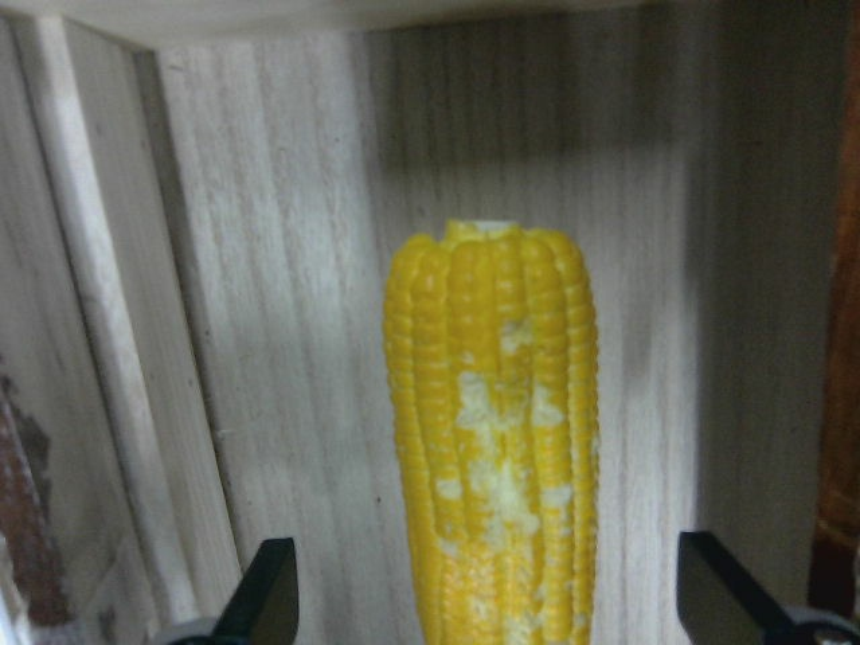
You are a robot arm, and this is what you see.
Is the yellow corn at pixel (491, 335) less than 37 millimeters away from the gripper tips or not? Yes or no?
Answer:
no
